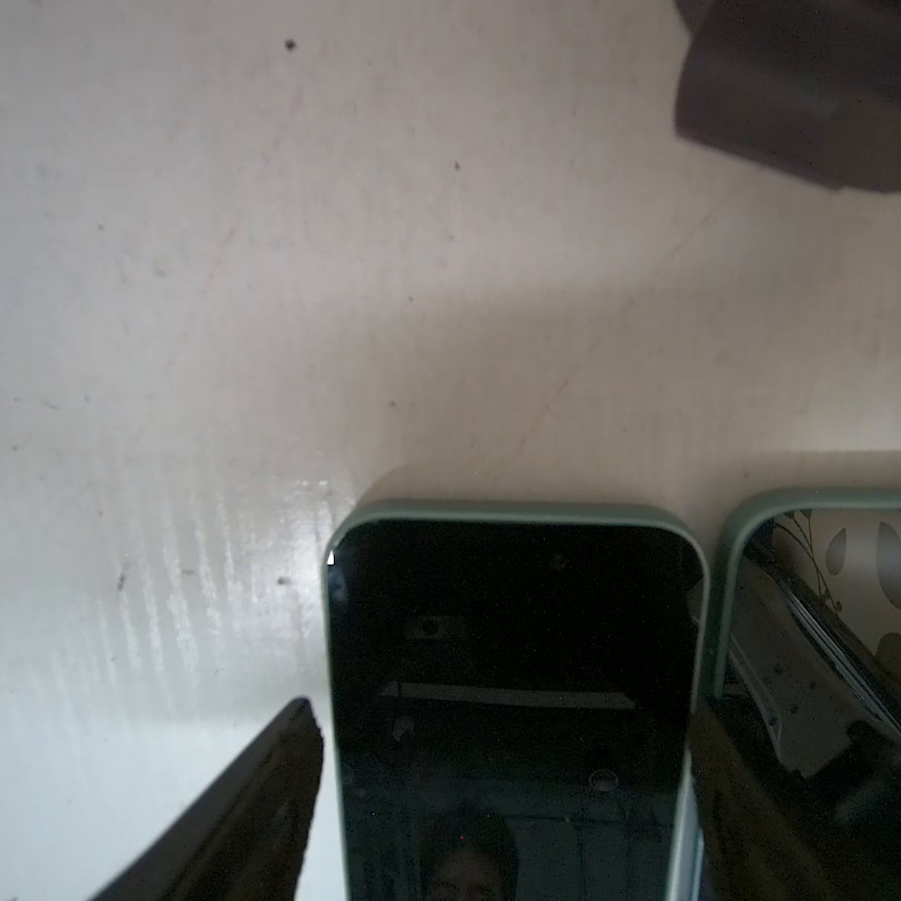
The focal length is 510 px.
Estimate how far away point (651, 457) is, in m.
0.099
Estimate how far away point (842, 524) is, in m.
0.095
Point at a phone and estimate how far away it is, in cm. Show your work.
Pixel: (509, 625)
Edge pixels: (332, 702), (689, 702)
Span in pixels = 689 - 332 = 357 px
Real span: about 6.9 cm
Depth = focal length * real span / span in pixels = 510 * 6.9 / 357 = 9.9 cm
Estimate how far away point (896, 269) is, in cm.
9.1
